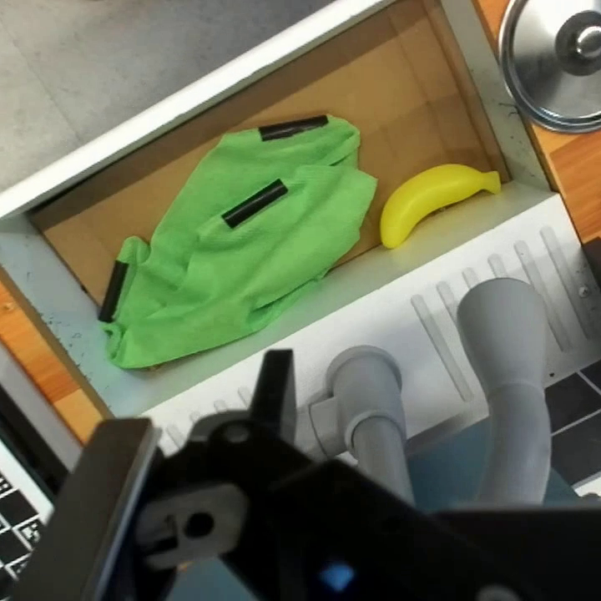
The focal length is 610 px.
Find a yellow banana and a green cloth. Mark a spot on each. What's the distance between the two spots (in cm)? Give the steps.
Yellow banana: at (440, 186), depth ≈ 45.5 cm
Green cloth: at (217, 278), depth ≈ 46.6 cm
Gap in the image plane ≈ 18.1 cm
Depth gap = 46.6 - 45.5 = 1.1 cm
Total distance = sqrt(gap in the image plane^2 + depth gap^2) = sqrt(18.1^2 + 1.1^2) = 18.1 cm
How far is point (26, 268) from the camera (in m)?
0.42
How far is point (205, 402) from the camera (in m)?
0.43
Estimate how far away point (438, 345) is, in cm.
40.9
